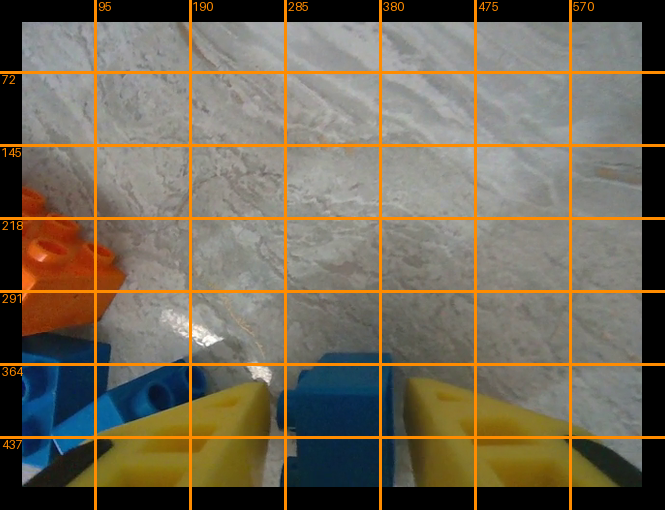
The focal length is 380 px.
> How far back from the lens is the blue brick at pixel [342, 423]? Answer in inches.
3.0
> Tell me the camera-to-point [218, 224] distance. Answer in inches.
4.6
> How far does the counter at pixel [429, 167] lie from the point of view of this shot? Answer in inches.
4.1
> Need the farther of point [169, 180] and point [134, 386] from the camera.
point [169, 180]
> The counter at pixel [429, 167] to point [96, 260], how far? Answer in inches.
4.0
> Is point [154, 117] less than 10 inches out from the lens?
yes
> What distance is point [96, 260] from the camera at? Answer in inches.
4.4
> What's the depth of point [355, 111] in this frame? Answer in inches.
4.3
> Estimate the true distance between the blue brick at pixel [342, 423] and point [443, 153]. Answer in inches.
2.9
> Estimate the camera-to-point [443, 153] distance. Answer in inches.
4.1
